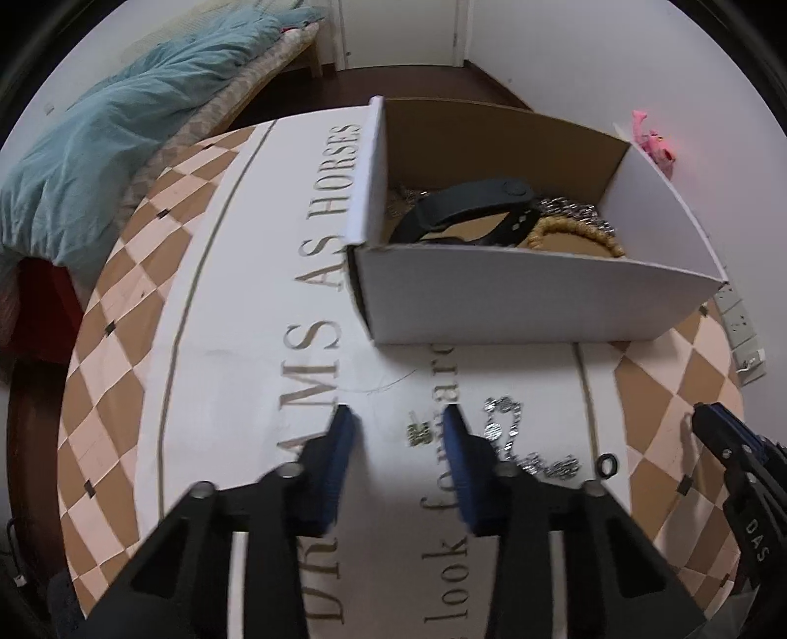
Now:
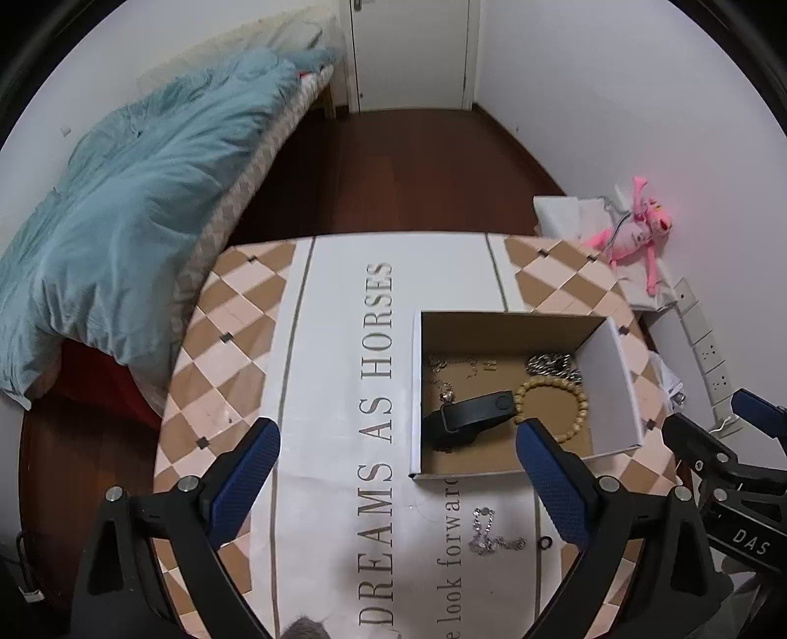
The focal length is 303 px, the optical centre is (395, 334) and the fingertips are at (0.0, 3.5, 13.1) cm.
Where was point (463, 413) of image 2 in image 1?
[451, 202]
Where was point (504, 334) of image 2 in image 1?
[505, 152]
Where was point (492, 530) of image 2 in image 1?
[521, 440]
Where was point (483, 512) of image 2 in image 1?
[501, 406]
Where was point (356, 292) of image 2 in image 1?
[315, 147]
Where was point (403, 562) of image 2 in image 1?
[357, 500]
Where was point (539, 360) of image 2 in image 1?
[554, 203]
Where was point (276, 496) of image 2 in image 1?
[172, 384]
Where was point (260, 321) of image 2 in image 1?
[202, 189]
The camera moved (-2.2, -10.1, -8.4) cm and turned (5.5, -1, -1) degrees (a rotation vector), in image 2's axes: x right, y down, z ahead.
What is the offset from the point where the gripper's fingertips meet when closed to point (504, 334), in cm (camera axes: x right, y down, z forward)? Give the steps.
Same point in image 1: (505, 152)
Lens distortion: too large to triangulate
Depth ≈ 24.8 cm
Right of the camera ≈ 9.3 cm
Down from the camera ≈ 0.0 cm
From the fingertips = (right, down, depth) − fingertips = (9.3, 0.0, 24.8) − (0.0, 3.5, 13.1) = (9.3, -3.5, 11.7) cm
If I closed now, would that point be between the fingertips? no
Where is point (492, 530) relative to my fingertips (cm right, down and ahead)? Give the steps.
Same point in image 1: (521, 440)
Lens distortion: too large to triangulate
Depth ≈ 20.1 cm
Right of the camera ≈ 8.0 cm
Down from the camera ≈ 16.2 cm
From the fingertips = (right, down, depth) − fingertips = (8.0, 16.2, 20.1) − (0.0, 3.5, 13.1) = (8.0, 12.7, 7.0) cm
If I closed now, would that point be between the fingertips? no
